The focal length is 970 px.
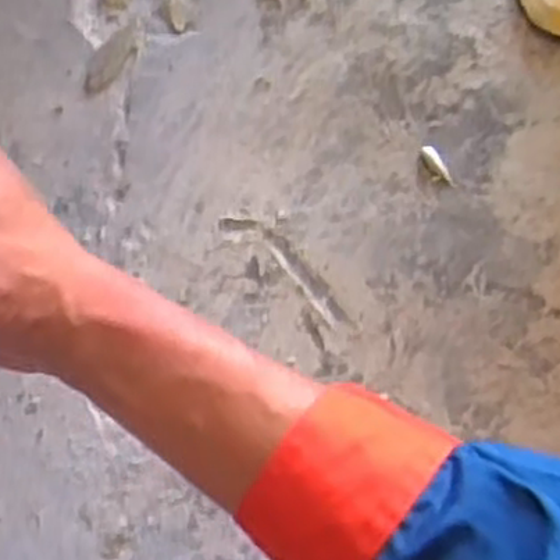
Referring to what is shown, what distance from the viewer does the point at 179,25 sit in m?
0.596

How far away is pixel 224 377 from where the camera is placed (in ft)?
1.174

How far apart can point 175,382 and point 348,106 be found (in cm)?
28.1

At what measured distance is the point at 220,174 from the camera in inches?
23.19

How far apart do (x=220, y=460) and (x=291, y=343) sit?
0.219 meters

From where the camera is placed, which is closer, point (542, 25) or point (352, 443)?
point (352, 443)

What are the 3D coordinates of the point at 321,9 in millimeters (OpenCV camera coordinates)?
(25, -166, 588)

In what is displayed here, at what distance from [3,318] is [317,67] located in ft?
1.001

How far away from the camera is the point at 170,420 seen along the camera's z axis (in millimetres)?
365

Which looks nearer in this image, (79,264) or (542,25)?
(79,264)

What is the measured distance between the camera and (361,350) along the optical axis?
578 millimetres

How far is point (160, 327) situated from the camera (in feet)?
1.179

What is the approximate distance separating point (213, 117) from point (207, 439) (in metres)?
0.276

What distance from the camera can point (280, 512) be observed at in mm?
359

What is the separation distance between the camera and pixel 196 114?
592 millimetres

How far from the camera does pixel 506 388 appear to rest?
570 millimetres

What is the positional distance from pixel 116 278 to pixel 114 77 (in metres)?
0.264

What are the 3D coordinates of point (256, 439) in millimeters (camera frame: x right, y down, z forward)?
(-8, 58, 360)

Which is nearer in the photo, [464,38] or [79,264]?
[79,264]

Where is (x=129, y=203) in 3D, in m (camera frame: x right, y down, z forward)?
(-0.089, -0.046, 0.589)

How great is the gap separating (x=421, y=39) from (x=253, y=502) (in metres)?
0.333
